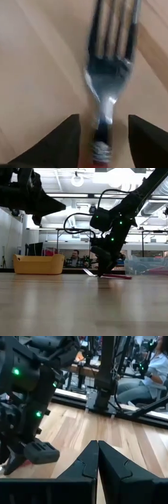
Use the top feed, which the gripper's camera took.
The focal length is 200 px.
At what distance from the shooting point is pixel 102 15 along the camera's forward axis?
0.379 feet

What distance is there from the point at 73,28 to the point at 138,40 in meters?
0.038

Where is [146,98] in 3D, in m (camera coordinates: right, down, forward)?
(0.035, 0.008, 0.110)

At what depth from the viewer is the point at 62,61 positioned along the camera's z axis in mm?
113

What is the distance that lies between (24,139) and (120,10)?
91mm

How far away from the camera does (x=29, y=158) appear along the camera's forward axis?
60mm

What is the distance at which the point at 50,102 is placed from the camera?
11.1 cm

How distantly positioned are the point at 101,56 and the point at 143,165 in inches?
2.35

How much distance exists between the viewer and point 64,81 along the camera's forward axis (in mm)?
112

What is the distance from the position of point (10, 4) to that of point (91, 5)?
0.154ft

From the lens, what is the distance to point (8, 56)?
0.374 ft

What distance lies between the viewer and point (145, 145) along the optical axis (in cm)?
8.0

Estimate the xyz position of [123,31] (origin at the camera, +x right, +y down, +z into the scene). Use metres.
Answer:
(0.023, -0.030, 0.114)

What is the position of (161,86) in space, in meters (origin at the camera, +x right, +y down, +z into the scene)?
(0.043, 0.001, 0.111)

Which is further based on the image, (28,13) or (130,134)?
(28,13)

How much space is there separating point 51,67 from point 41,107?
2.3cm

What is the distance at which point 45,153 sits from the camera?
6.3 centimetres

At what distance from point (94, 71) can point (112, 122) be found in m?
0.029

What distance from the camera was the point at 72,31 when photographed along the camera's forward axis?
0.115 m
